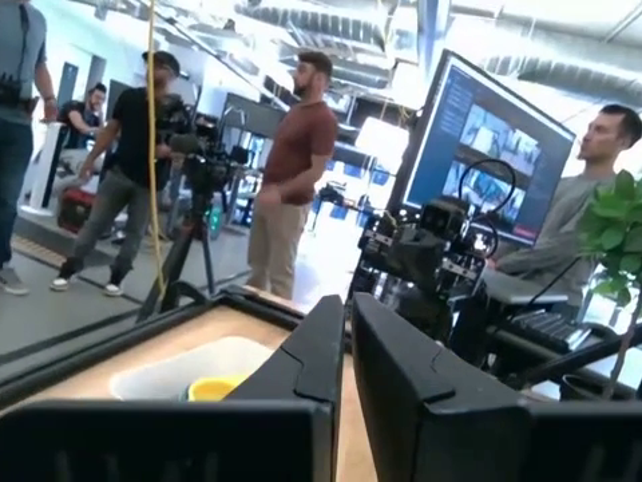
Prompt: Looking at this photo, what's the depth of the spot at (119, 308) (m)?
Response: 2.740 meters

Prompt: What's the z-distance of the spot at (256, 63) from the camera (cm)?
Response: 521.3 centimeters

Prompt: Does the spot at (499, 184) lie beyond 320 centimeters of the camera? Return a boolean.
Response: False

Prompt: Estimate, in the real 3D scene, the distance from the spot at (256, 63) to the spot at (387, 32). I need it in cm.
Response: 170.2 centimeters

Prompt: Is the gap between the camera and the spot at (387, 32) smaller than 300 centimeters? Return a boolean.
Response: False

